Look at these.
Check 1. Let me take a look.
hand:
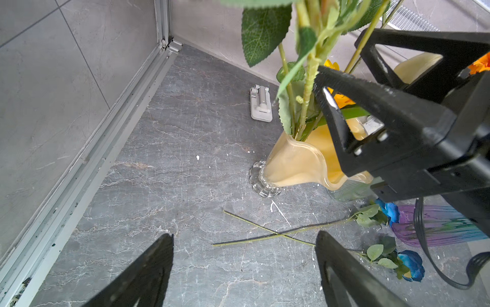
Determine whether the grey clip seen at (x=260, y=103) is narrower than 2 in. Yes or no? No.
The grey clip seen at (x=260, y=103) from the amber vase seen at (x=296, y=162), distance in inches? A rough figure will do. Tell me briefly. About 11 in, straight-line.
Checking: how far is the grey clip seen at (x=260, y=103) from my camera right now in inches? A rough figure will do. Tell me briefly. About 20 in.
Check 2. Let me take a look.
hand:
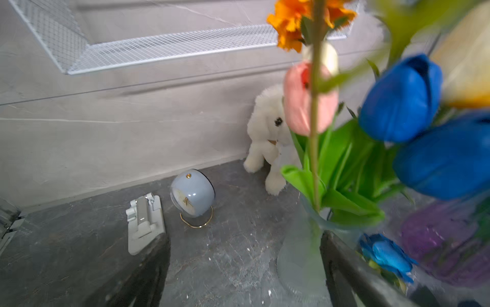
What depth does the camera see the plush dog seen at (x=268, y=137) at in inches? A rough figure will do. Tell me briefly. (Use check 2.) Maybe 14 in.
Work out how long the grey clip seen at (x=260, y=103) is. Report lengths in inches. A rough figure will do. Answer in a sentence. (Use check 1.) I'd put the grey clip seen at (x=260, y=103) at 4 in.
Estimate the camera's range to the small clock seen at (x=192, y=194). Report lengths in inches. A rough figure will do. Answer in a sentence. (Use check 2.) The depth is 12 in.
